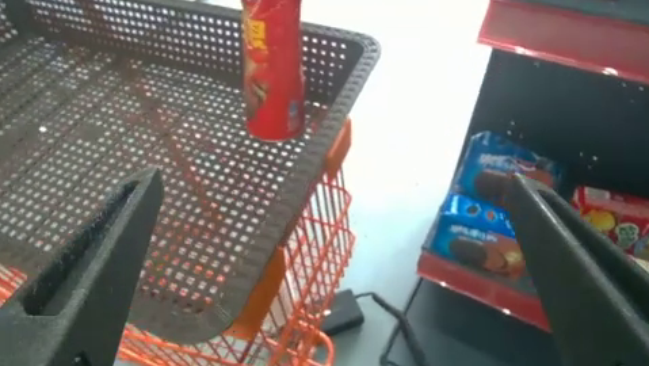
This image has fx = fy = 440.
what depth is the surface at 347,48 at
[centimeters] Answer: That's 39.9 centimeters.
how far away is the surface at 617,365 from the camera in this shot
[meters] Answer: Estimated at 0.082 meters.
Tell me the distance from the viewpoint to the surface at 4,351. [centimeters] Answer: The camera is 6.7 centimeters from the surface at 4,351.
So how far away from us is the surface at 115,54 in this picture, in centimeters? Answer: The surface at 115,54 sits about 50.8 centimeters away.
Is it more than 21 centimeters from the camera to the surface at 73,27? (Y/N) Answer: Y.
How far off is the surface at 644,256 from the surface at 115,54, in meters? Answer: roughly 0.697 meters
